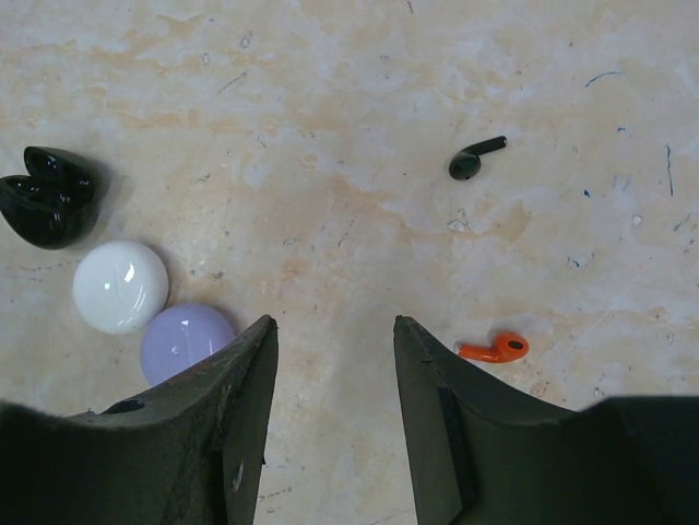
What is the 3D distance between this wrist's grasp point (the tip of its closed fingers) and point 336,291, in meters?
0.070

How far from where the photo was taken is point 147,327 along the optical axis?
21.5cm

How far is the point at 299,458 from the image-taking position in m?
0.216

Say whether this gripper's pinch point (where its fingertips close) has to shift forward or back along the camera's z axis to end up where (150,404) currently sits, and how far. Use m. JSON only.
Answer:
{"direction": "back", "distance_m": 0.075}

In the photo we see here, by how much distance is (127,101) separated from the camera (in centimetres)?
24.4

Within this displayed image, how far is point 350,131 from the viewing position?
8.83 inches

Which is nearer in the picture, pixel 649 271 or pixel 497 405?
pixel 497 405

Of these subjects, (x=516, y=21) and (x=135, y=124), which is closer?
(x=516, y=21)

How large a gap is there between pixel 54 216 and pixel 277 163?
117 mm

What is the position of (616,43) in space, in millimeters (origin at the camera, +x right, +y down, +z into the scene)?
(132, -110, 209)

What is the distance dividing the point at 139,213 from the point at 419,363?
0.197 meters

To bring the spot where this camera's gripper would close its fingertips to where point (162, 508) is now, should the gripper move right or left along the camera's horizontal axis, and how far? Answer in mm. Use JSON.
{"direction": "left", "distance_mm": 22}

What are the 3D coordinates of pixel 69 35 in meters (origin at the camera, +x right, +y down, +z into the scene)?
(-0.167, -0.138, 0.253)

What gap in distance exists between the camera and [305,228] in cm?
22.4

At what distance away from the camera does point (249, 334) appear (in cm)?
12.4

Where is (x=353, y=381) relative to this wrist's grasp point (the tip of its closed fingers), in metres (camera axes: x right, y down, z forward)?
(0.006, 0.037, 0.066)

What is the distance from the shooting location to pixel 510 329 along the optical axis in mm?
206

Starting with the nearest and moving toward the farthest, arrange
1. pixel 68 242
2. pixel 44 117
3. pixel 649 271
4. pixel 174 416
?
pixel 174 416
pixel 649 271
pixel 68 242
pixel 44 117

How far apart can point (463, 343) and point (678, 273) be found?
0.104 metres

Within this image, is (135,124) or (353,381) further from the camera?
(135,124)

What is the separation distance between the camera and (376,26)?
22.7 centimetres

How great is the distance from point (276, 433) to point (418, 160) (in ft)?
0.515

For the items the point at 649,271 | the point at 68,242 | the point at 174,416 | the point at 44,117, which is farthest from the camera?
the point at 44,117

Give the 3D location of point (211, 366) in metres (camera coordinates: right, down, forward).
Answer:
(-0.031, 0.023, 0.096)

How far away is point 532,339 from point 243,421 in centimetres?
15.6

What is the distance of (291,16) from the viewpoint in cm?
23.4

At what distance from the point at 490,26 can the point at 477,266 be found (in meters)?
0.124
